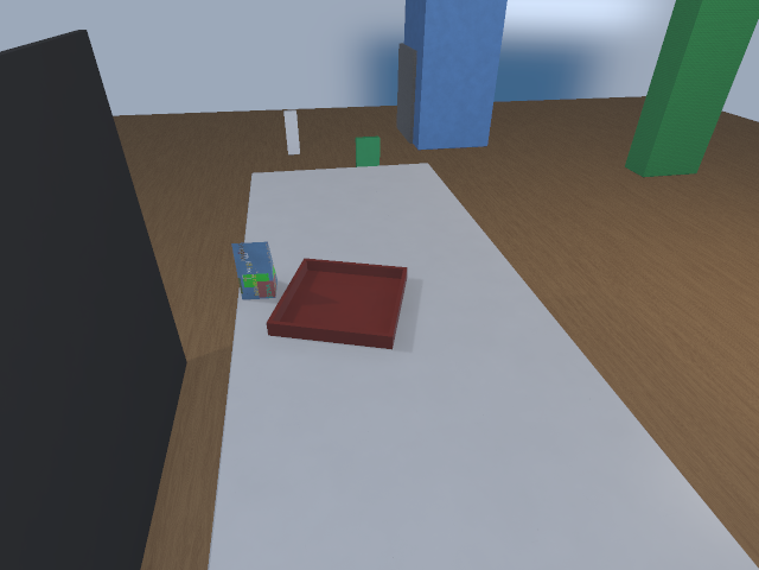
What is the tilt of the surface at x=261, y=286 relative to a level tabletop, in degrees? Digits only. 90
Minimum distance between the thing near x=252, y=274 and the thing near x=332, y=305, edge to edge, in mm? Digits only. 23
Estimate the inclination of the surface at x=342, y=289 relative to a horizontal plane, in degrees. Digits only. 0
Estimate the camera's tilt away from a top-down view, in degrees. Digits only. 56
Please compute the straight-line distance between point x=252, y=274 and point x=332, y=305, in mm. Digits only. 147
